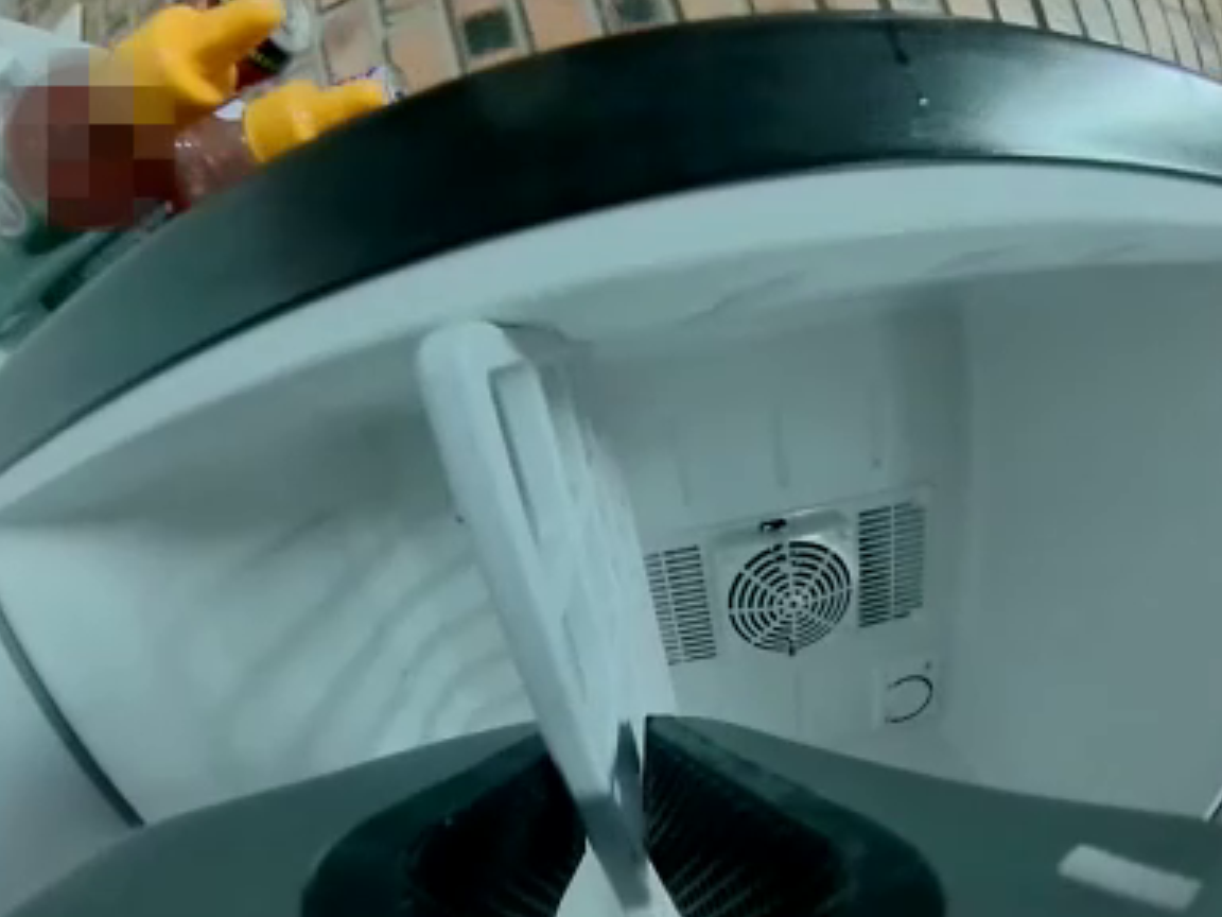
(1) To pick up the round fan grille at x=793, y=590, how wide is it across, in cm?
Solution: 8.5 cm
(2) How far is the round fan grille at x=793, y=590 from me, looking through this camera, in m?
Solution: 0.295 m
